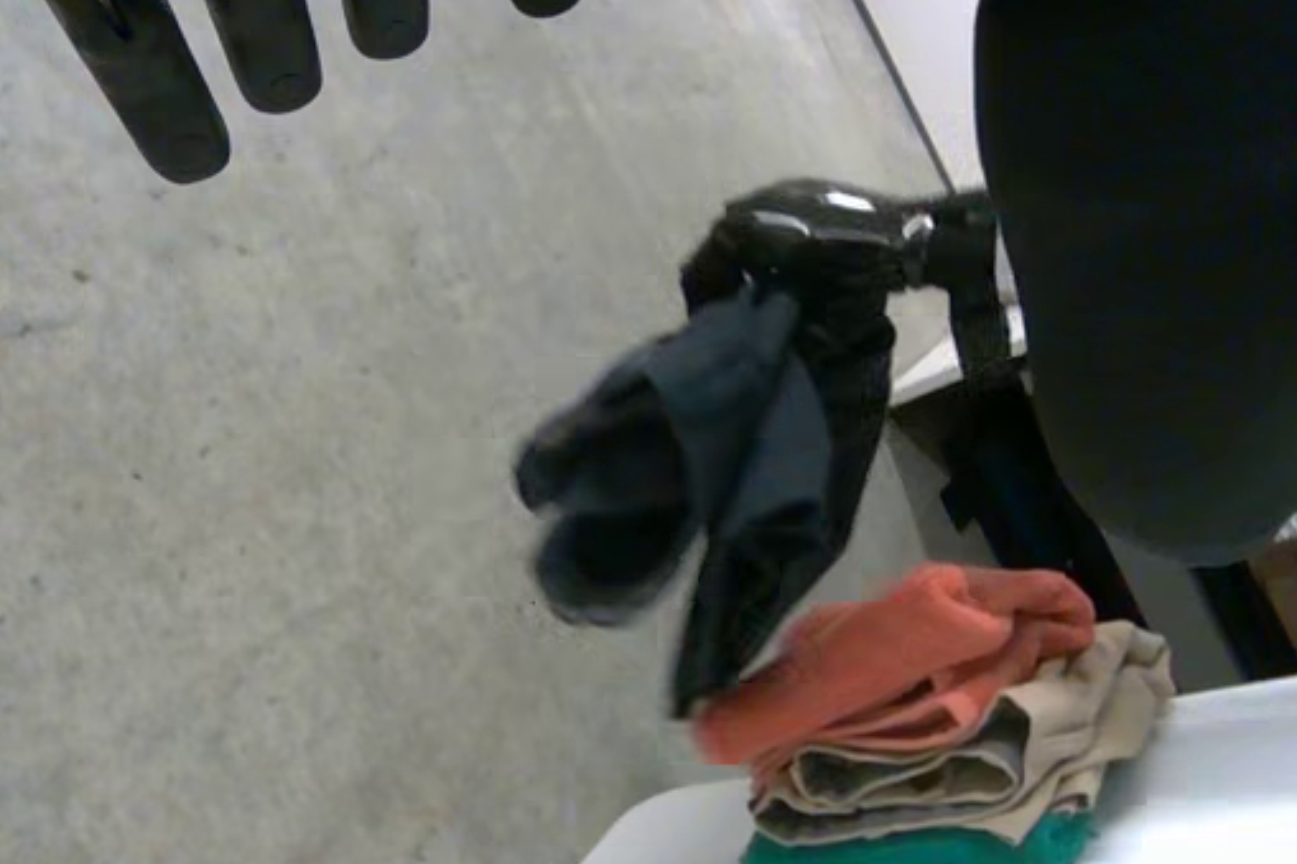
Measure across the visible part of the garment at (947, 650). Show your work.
Physical size ≈ 25.6 cm
Edges: (702, 749), (1085, 596)
Size in the image = √((1085 - 702)² + (749 - 596)²) = 412 px
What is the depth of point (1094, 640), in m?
0.614
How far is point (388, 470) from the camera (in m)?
0.862
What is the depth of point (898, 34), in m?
2.309
